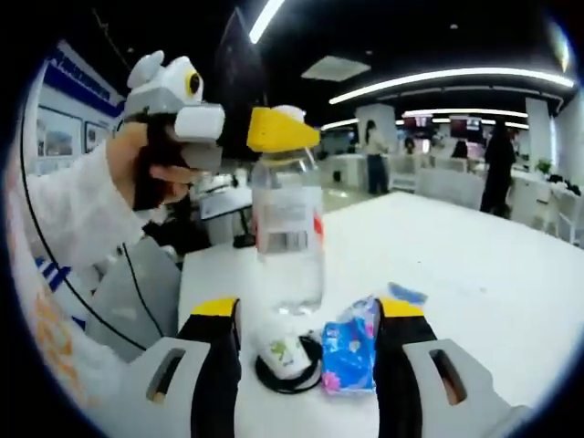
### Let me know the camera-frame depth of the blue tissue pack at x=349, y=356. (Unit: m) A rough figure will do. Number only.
0.22

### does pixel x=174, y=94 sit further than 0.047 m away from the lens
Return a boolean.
true

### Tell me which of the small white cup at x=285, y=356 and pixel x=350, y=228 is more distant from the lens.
pixel x=350, y=228

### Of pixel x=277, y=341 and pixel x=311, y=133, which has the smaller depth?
pixel x=311, y=133

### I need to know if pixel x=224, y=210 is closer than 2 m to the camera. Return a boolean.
true

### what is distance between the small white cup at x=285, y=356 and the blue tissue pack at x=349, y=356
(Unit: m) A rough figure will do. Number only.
0.09

